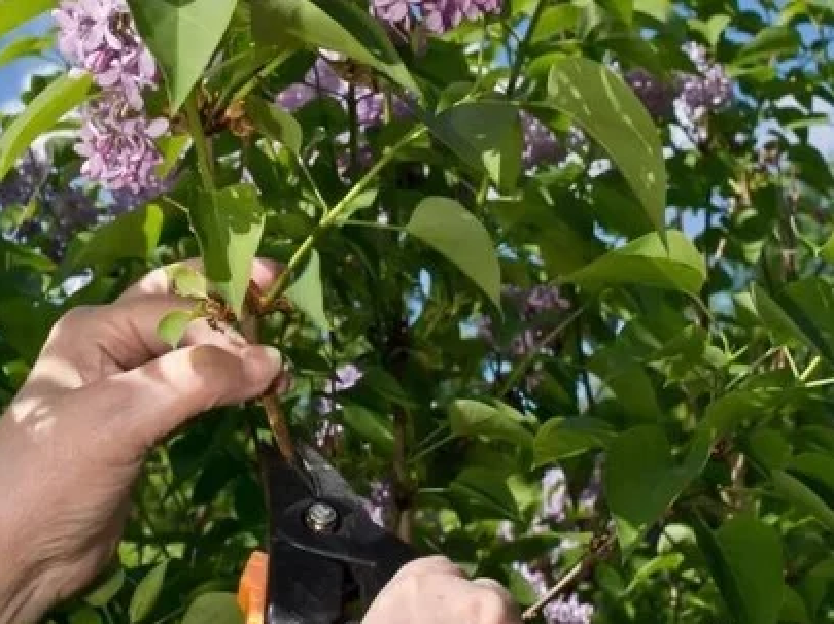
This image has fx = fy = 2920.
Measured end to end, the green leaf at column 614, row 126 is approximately 7.2 cm.
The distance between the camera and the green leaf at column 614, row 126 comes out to 105.7 cm.
